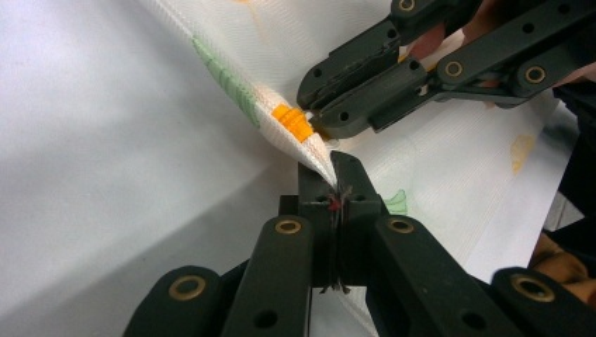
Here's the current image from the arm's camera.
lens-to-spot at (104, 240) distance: 0.09 m
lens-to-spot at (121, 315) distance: 0.09 m
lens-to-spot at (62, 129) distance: 0.10 m
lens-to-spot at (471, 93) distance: 0.12 m
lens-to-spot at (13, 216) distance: 0.08 m
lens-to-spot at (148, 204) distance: 0.10 m
